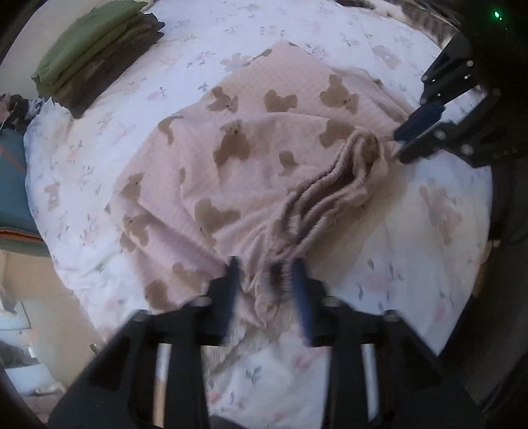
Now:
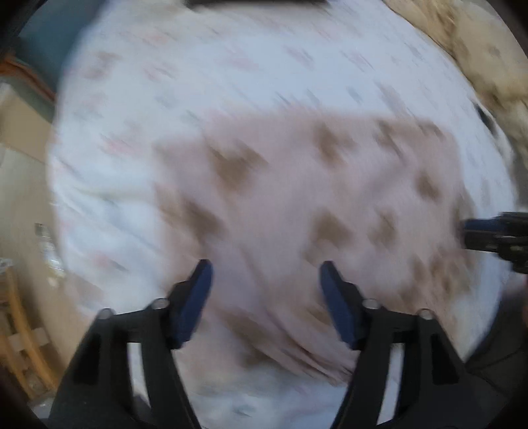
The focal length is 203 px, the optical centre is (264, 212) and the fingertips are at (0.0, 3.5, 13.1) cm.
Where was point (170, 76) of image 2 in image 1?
[93, 173]
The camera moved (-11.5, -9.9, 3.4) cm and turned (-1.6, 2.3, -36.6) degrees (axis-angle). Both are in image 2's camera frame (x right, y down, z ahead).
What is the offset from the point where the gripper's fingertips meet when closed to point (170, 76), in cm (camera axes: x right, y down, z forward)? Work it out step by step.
In image 1: (93, 173)
Lens distortion: too large to triangulate
Depth by eye ≈ 18.2 cm
Right of the camera ≈ -11.3 cm
Down from the camera ≈ -16.2 cm
Offset = (right, down, depth) − fingertips = (-11.3, -16.2, 18.2) − (0.0, 3.5, 13.1) = (-11.3, -19.7, 5.1) cm
Between the fingers? no
